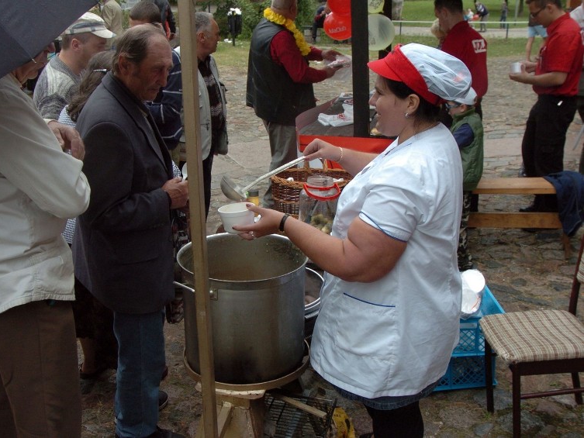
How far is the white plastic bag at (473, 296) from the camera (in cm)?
326.8
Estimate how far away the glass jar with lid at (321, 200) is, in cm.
330.5
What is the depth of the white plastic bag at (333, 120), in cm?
509.8
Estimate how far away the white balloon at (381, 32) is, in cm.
599.2
